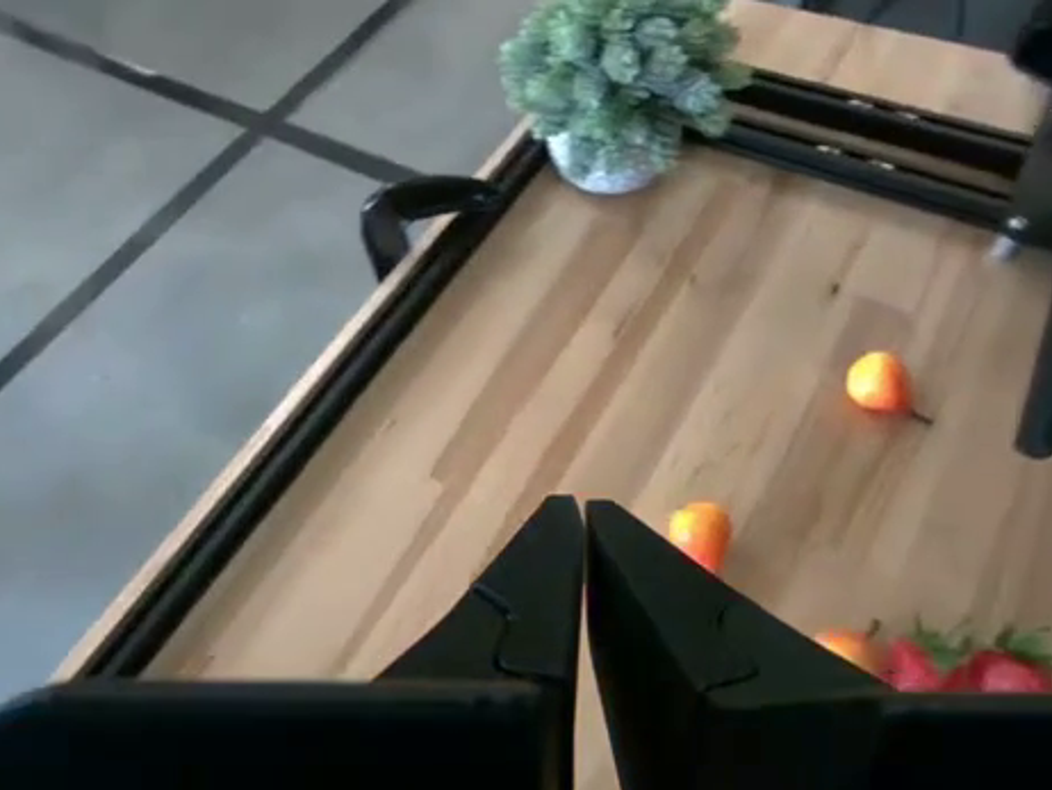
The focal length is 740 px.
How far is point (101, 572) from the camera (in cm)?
132.9
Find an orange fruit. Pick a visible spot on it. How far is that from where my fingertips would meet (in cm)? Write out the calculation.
Where the fingertips would meet: at (578, 543), depth ≈ 11.0 cm
Orange fruit: at (700, 527), depth ≈ 37.2 cm
Ahead = object depth − fingertip depth = 37.2 − 11.0 = 26.2 cm
Right of the fingertips ≈ 8.6 cm
Down from the fingertips ≈ 3.8 cm
Distance = √(ahead² + right² + down²) = √(26.2² + 8.6² + 3.8²) = 27.8 cm
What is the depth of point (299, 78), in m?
2.122
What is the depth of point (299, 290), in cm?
164.7
